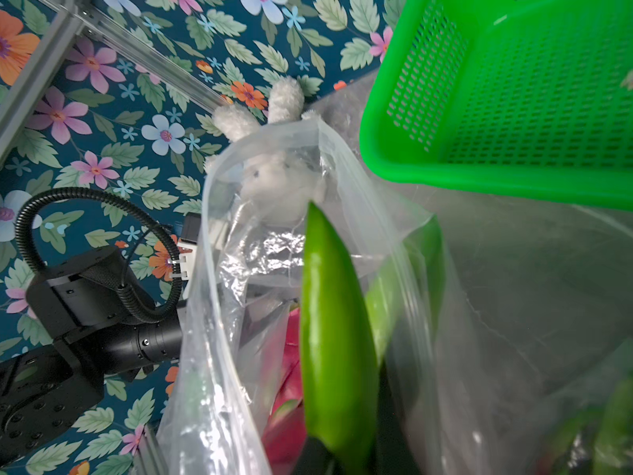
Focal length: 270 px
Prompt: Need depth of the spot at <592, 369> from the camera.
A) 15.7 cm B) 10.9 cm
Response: A)

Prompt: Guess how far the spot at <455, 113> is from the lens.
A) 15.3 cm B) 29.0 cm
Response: B)

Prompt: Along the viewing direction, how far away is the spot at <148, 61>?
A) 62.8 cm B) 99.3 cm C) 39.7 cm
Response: A)

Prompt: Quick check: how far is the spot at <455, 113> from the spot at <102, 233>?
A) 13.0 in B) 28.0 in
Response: B)

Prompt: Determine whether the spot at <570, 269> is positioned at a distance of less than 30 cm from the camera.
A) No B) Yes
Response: B)

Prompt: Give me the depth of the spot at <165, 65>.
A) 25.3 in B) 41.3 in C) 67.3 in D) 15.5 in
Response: A)

